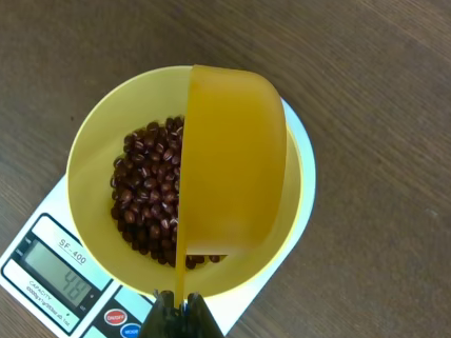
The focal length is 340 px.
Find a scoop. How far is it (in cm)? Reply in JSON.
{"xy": [233, 155], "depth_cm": 10.1}
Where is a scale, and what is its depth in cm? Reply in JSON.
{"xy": [87, 307], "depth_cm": 23.0}
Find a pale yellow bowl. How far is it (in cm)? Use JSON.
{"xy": [149, 99], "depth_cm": 19.7}
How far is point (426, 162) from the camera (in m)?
0.252
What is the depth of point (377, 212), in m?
0.248
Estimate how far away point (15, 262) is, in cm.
23.8
